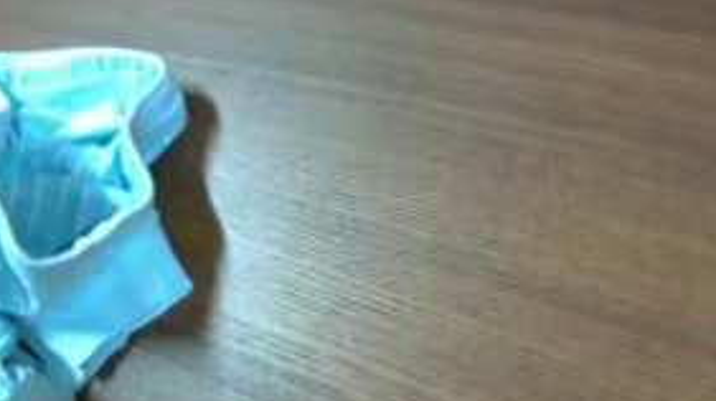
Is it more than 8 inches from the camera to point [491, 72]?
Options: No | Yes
Yes
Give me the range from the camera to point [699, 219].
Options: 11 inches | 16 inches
11 inches
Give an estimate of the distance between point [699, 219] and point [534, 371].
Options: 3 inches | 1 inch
3 inches
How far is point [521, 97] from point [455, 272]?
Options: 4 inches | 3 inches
3 inches
